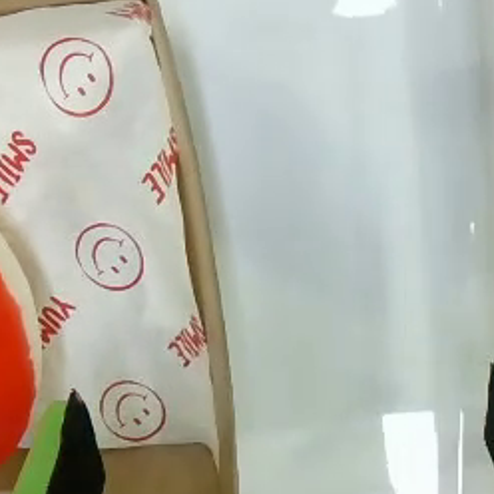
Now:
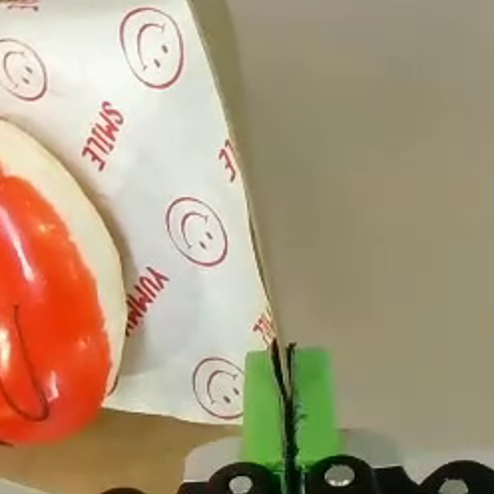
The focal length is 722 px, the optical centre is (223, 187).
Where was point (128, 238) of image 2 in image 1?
moved
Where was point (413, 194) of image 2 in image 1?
out of view
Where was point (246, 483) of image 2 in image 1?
on the gripper
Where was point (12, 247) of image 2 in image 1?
moved
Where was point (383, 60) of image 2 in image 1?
out of view
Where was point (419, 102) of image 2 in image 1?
out of view
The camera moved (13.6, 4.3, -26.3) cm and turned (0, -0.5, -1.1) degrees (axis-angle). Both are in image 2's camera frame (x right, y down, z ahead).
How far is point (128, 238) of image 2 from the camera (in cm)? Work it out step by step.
Same point in image 1: it moved, so can't triangulate
Estimated depth: about 18.9 cm
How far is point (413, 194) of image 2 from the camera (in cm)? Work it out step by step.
Same point in image 1: out of view, so can't triangulate
Estimated depth: about 41.7 cm
